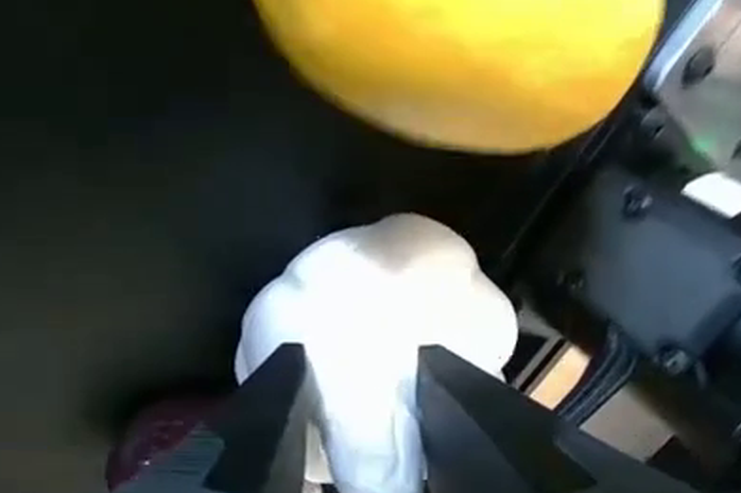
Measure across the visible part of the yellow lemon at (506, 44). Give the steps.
Real span ~ 5.3 cm
Edge pixels: (276, 44), (651, 44)
Span in pixels = 651 - 276 = 375 px
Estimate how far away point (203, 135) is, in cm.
11.5
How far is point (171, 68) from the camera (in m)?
0.10
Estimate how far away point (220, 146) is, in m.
0.12
